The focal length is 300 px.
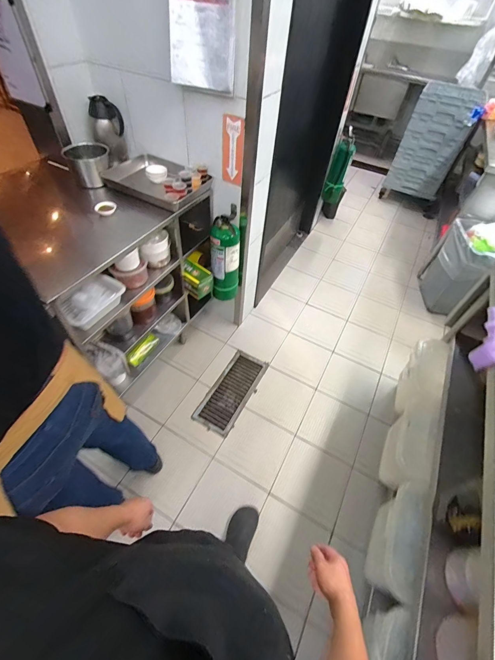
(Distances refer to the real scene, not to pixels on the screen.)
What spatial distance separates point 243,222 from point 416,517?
130.6 cm

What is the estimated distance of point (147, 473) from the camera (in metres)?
1.352

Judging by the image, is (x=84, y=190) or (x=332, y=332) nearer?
(x=84, y=190)

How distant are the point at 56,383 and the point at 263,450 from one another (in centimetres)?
118.5

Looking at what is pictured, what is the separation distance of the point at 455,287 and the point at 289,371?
1249 millimetres

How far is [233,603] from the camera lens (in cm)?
29.9

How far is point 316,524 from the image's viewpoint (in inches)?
52.98

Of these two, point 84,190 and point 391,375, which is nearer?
point 84,190

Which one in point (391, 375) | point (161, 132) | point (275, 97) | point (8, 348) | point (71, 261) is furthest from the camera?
point (391, 375)

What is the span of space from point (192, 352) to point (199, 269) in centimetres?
52.8

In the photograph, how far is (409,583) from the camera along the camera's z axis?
0.828m

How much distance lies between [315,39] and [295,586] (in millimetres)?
2530

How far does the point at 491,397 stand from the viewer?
0.789m

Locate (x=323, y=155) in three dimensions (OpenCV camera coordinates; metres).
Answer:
(0.562, -1.289, 2.198)

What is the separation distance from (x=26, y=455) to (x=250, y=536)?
1005 mm

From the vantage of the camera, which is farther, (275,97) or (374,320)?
(374,320)

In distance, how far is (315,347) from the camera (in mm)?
1947

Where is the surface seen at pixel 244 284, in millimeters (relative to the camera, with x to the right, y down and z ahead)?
(-19, -269, 1744)

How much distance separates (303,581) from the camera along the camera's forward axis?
119.4 centimetres

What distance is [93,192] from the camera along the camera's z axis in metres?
1.288

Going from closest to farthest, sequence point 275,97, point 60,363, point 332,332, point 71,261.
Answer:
point 60,363 → point 275,97 → point 71,261 → point 332,332

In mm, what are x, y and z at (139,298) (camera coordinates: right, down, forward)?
(-460, -132, 1260)

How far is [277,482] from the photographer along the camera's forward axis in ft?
4.634
